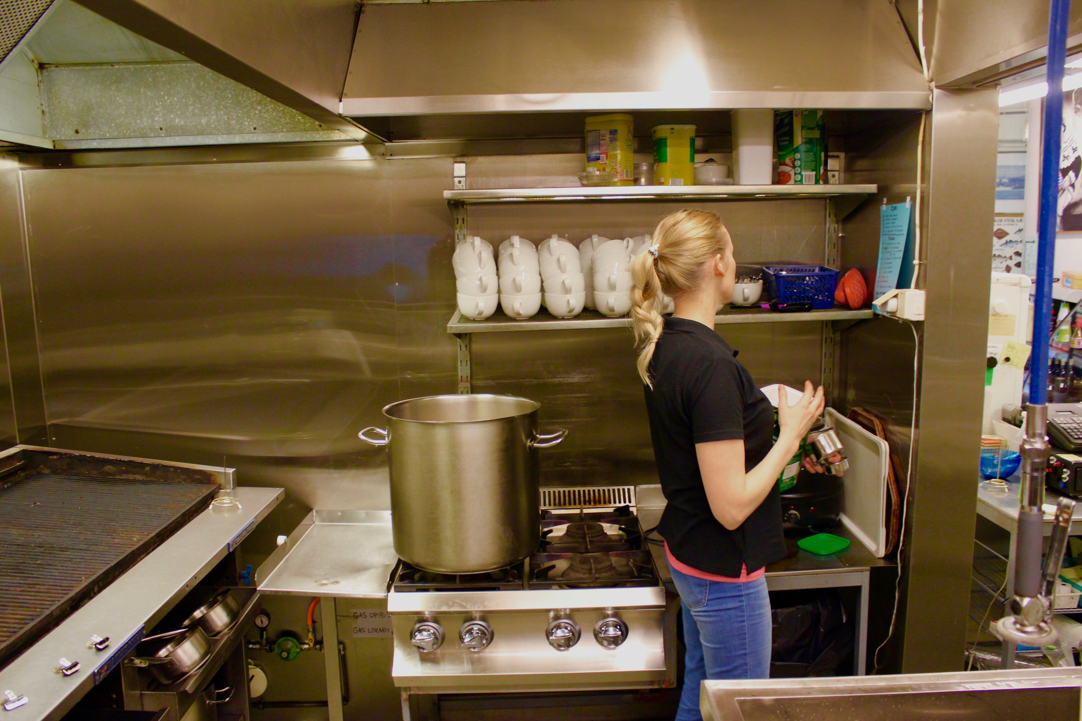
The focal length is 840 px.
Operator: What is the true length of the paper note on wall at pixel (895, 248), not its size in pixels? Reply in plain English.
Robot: It's about 0.9 ft long.
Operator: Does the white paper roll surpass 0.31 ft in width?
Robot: Yes
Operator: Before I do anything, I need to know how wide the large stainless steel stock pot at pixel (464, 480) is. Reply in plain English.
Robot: I'd put it at 1.4 ft.
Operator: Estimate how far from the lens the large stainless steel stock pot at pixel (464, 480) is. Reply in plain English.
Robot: Looks like 7.8 ft.
